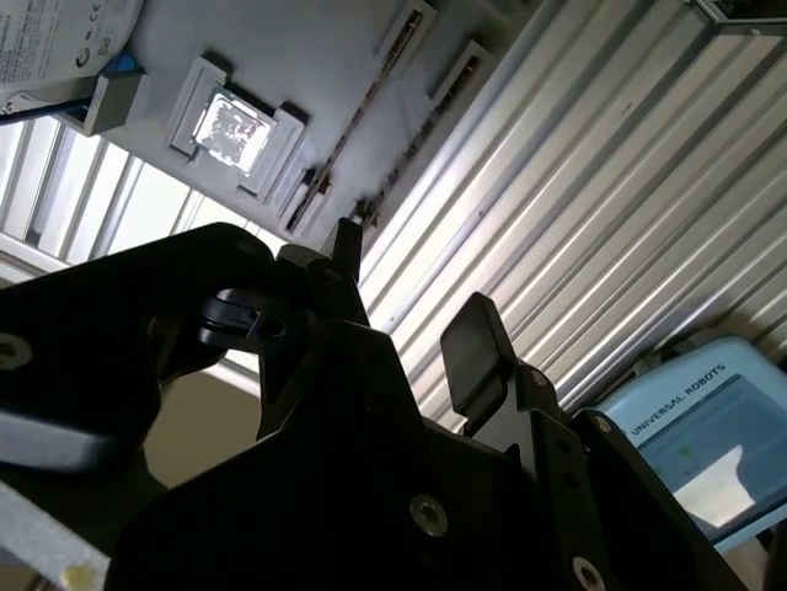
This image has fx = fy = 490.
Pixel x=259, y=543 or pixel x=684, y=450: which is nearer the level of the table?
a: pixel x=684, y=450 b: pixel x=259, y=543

a

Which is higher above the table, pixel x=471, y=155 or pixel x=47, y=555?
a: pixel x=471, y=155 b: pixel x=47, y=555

b

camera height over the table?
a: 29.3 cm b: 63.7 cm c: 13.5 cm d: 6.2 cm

a

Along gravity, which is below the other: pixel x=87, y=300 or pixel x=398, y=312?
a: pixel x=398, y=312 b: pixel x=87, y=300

a

